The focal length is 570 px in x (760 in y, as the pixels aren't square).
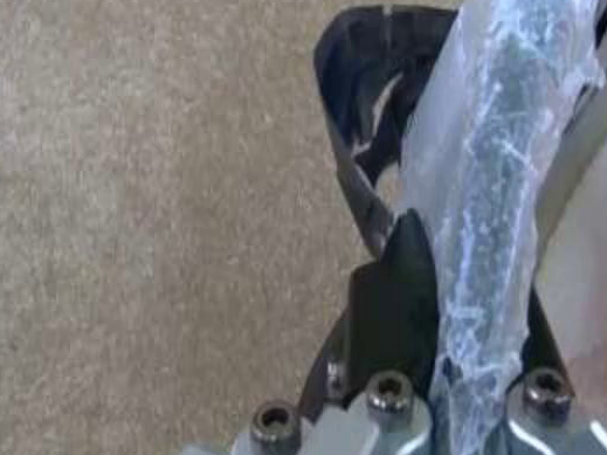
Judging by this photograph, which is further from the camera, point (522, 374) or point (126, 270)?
point (126, 270)

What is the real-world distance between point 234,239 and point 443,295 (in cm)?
37.2

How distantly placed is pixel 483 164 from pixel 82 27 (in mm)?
491

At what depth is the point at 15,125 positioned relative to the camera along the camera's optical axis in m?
0.485

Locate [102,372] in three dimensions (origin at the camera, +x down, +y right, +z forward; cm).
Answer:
(7.8, -14.1, 42.6)

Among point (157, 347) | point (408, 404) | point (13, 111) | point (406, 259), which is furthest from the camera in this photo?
point (13, 111)

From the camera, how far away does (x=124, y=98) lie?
1.637 ft

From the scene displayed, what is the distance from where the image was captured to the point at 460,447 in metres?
0.092

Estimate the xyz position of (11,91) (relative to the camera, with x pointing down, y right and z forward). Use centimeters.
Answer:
(-8.1, -23.0, 49.4)

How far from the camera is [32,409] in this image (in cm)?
41.5

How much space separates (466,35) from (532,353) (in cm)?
4.7

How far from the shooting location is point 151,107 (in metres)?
0.498

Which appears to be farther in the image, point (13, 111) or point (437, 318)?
point (13, 111)

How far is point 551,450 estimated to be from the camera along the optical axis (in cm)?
8.4

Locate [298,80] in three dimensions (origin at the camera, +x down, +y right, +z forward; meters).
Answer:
(-0.097, -0.002, 0.516)

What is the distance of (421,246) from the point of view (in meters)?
0.119

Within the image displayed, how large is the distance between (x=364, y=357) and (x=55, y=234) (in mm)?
403

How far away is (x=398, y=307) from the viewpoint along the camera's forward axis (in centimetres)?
11.2

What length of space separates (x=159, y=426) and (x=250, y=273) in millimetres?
107

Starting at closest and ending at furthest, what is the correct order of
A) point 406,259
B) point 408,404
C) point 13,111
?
point 408,404 → point 406,259 → point 13,111

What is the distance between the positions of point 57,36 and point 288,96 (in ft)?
0.638

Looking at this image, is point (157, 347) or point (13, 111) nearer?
point (157, 347)

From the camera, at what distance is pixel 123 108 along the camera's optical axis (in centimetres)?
49.6
